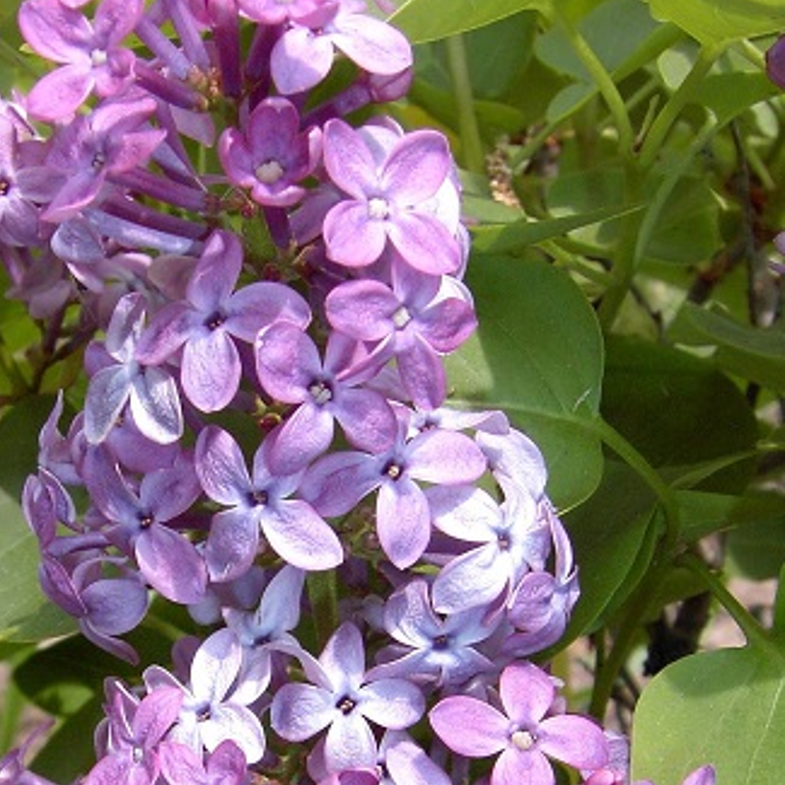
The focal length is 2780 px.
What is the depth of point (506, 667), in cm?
32.1
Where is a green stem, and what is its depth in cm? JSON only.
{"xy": [648, 580], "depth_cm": 39.4}
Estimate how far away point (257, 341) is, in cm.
30.3
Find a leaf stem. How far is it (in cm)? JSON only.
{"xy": [455, 44], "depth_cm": 40.2}
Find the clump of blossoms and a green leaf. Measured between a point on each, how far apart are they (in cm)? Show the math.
Clump of blossoms: at (223, 464), depth ≈ 30.8 cm
Green leaf: at (537, 365), depth ≈ 35.2 cm
Gap in the image plane ≈ 4.1 cm
Depth gap = 35.2 − 30.8 = 4.4 cm
Distance = √(gap in the image plane² + depth gap²) = √(4.1² + 4.4²) = 6.0 cm
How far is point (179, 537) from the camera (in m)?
0.315
